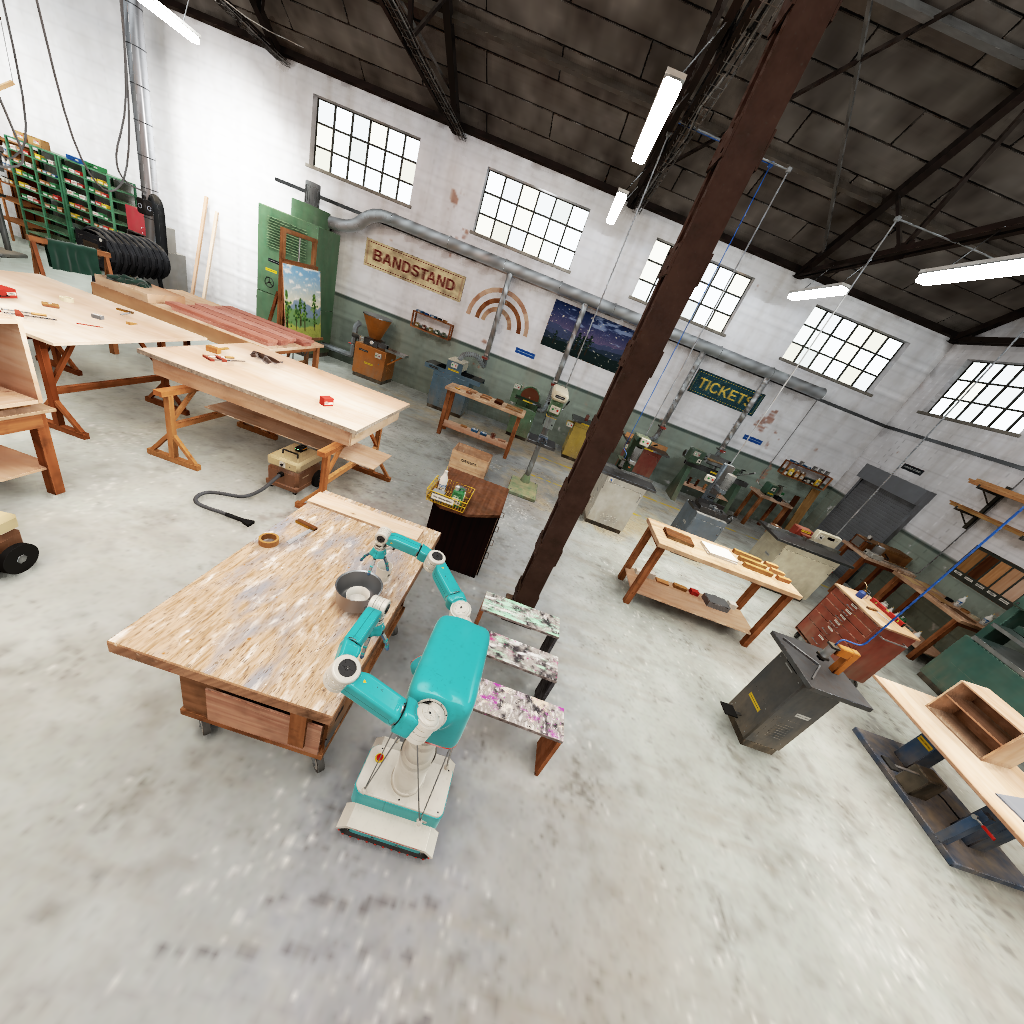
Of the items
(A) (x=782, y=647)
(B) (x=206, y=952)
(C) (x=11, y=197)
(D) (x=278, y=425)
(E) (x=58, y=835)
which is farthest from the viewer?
(C) (x=11, y=197)

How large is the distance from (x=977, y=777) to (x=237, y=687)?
16.987 ft

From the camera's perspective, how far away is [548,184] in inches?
276.42

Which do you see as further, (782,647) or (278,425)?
(278,425)

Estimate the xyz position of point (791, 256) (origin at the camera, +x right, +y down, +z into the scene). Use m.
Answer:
(5.276, -4.823, 6.979)

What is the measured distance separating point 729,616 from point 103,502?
636.9cm

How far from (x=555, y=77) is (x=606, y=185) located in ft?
5.732

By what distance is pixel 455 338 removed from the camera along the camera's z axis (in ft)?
27.642

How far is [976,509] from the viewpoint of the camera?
19.940ft

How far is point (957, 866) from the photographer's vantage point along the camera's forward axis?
284.3 cm

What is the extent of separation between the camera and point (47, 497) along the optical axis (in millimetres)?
2914

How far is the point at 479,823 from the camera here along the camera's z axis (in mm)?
2074

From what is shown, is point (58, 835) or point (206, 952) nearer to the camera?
point (206, 952)

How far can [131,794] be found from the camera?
1.716 meters

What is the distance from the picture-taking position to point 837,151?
17.343 ft

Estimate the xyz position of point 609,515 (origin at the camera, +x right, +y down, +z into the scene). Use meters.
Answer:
(1.523, 0.055, 5.774)

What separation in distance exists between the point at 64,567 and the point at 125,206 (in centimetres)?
997.1

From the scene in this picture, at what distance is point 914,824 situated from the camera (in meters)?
3.084

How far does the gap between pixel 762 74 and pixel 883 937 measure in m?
4.890

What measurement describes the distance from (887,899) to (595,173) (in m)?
9.859

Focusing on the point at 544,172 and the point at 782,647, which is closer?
the point at 782,647

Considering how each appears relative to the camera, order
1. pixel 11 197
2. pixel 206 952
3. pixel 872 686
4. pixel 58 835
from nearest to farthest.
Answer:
pixel 206 952 → pixel 58 835 → pixel 872 686 → pixel 11 197

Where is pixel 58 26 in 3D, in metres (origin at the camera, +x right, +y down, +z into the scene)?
(-8.423, -9.017, 6.867)
